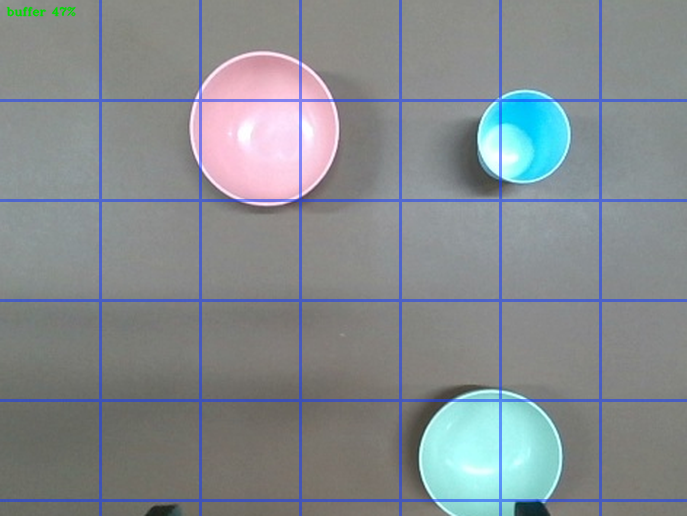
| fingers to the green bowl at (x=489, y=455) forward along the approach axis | 396 millimeters |
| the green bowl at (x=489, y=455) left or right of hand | right |
